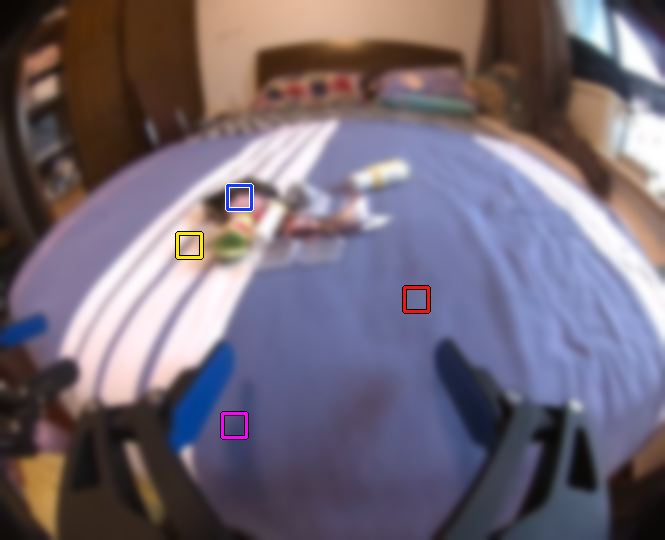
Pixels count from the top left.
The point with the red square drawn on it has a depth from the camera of 159 millimetres.
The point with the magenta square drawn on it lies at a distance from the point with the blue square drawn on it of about 197 millimetres.
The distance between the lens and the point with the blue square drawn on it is 228 millimetres.
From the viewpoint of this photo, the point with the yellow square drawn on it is 232 millimetres away.
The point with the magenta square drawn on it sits 107 millimetres from the camera.
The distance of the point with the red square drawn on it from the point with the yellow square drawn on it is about 217 millimetres.
